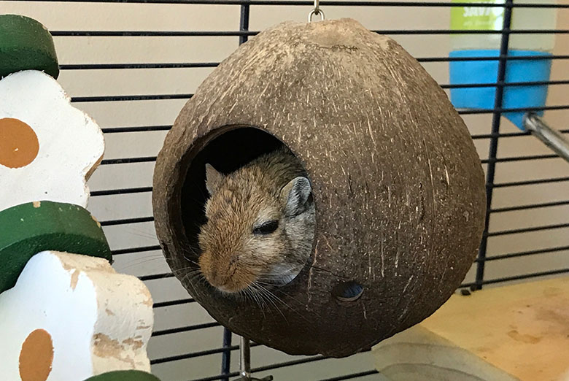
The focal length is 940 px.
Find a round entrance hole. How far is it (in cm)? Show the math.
Position in the image: (246, 211)
Edges: (238, 126), (253, 297)
Apparent size = √((253 − 238)² + (297 − 126)²) = 172 px
Real size ≈ 6.0 cm
Distance from the camera = focal length × real size / apparent size = 940 × 6.0 / 172 = 32.8 cm
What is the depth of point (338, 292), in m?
0.287
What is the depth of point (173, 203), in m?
0.307
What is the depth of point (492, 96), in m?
0.424
